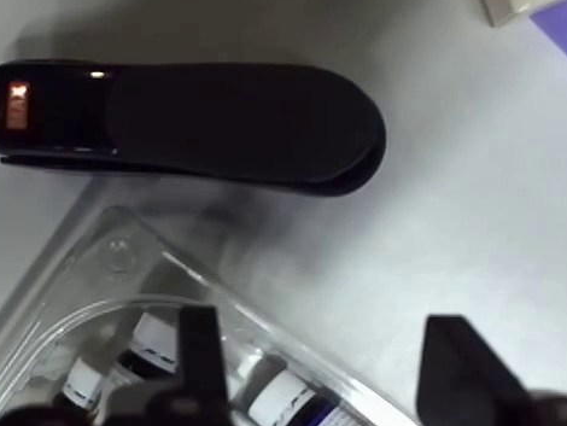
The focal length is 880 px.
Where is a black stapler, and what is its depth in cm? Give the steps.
Location: (275, 127)
Opposite edges: (180, 174), (191, 65)
Span in the image = sqrt((191 - 180)^2 + (174 - 65)^2) = 110 px
Physical span ≈ 3.5 cm
Distance from the camera = focal length * physical span / span in the image = 880 * 3.5 / 110 = 28.0 cm
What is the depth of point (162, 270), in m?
0.30
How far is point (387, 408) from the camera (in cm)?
31.5
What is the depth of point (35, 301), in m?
0.33
